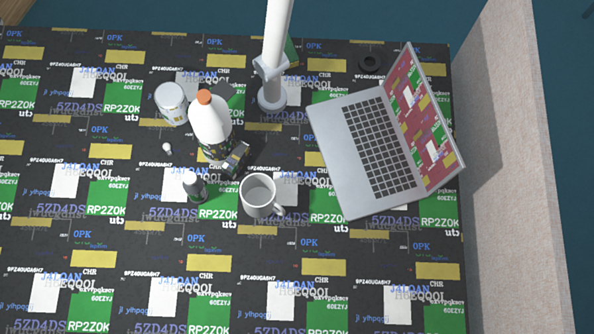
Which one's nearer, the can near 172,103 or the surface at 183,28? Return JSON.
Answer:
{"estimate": "can near 172,103"}
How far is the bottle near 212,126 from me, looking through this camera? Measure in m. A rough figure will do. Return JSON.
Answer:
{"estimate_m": 1.1}
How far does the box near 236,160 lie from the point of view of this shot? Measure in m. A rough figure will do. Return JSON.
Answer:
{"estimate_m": 1.3}
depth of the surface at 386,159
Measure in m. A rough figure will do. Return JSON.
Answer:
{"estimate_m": 1.4}
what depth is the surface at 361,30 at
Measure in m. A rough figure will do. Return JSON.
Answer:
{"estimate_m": 2.3}
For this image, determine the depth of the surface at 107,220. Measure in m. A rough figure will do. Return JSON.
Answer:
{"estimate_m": 1.3}
